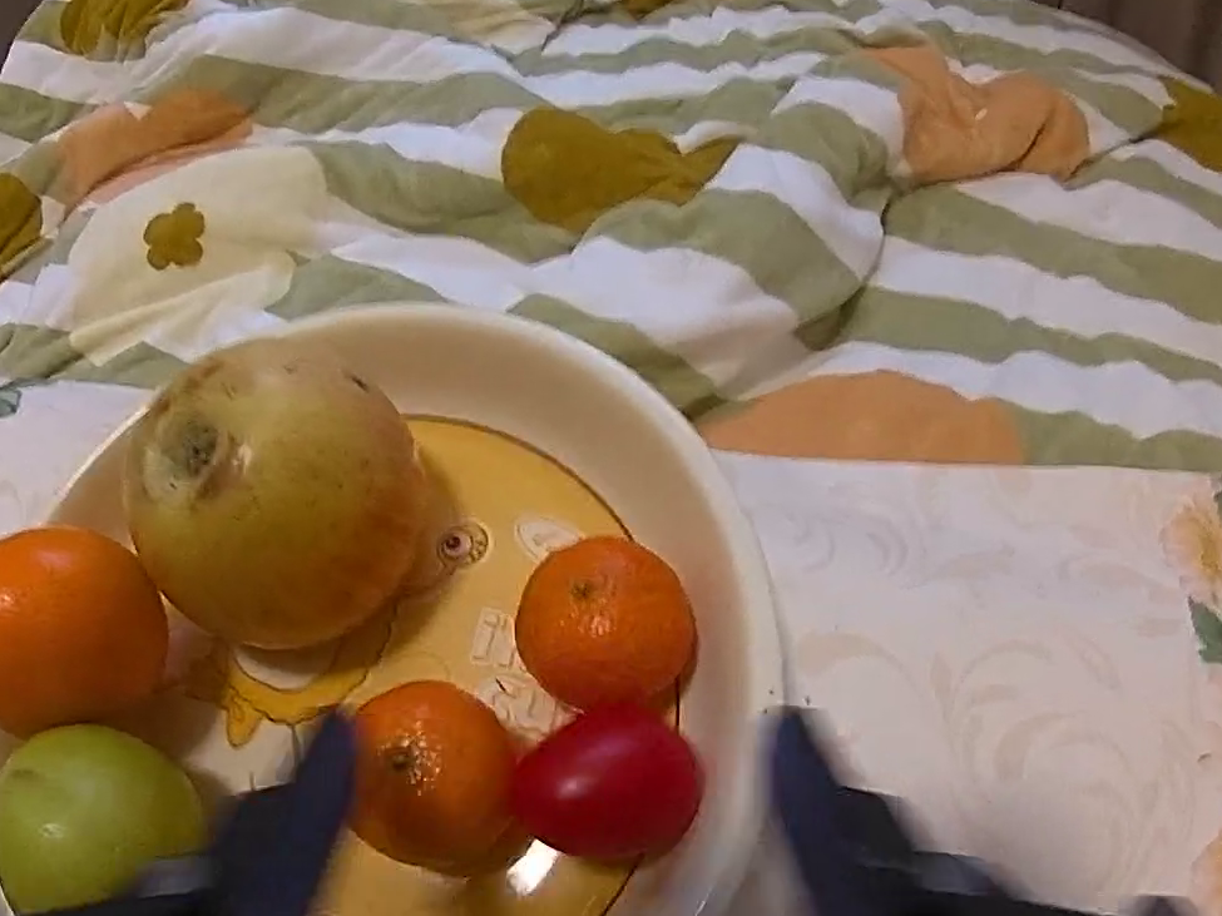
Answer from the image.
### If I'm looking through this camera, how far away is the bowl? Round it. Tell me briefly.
0.16 meters, roughly.

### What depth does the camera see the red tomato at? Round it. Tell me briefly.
I'd say 0.13 meters.

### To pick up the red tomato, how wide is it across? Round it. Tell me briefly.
Probably around 0.03 meters.

